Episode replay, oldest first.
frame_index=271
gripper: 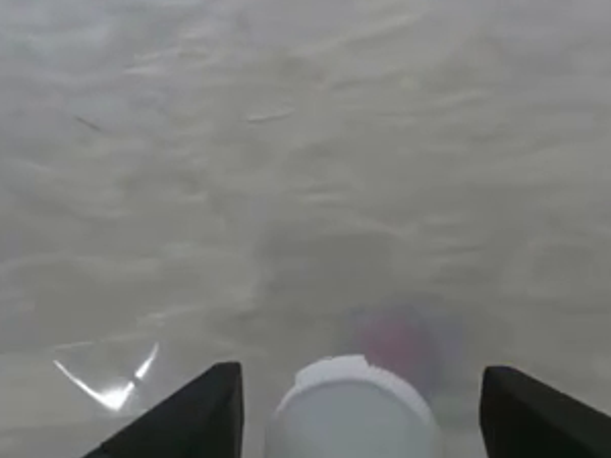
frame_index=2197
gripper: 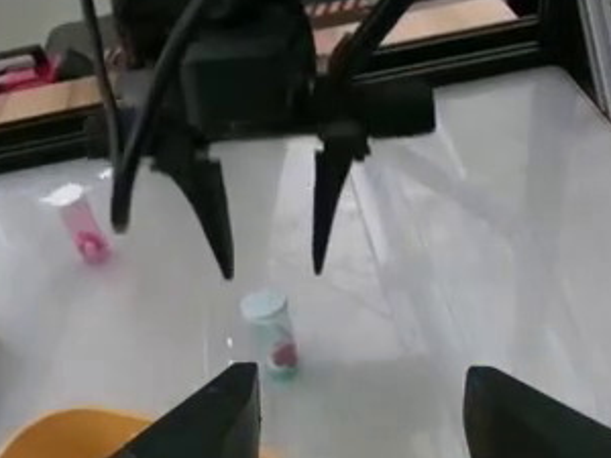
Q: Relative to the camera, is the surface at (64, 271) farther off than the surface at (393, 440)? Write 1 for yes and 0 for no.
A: 1
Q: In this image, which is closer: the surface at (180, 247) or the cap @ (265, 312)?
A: cap @ (265, 312)
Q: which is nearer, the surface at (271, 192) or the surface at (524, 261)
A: surface at (524, 261)
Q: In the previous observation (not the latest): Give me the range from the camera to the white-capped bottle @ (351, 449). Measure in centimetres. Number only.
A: 10.5
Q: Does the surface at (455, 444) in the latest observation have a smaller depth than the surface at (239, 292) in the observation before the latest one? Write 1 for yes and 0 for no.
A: 0
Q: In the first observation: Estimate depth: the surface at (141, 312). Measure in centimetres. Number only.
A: 17.4
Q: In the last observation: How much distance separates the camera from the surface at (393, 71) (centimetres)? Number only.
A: 64.6
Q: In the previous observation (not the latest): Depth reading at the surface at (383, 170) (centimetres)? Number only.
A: 16.0
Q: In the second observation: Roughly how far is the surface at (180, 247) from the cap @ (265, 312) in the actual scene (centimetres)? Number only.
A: 17.2
